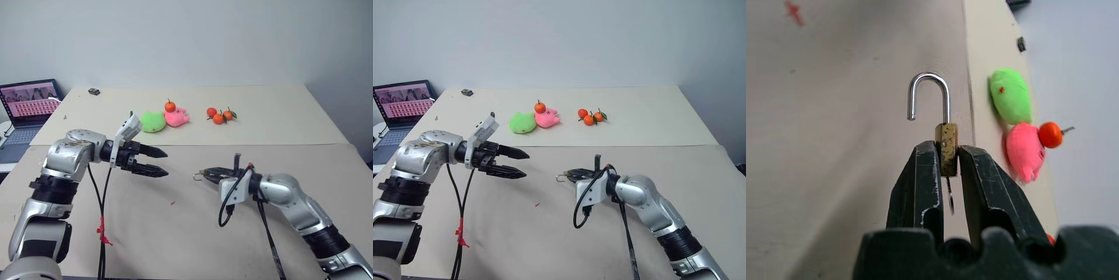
the spot at (x=1022, y=160)–the spot at (x=883, y=69) distance (millimeters) = 249
farther from lens, the spot at (x=1022, y=160) or the spot at (x=786, y=111) = spot at (x=1022, y=160)
distance from camera to the spot at (x=1020, y=92) (millimeters) = 358
farther from viewpoint the spot at (x=1043, y=133) vs the spot at (x=845, y=20) = spot at (x=1043, y=133)
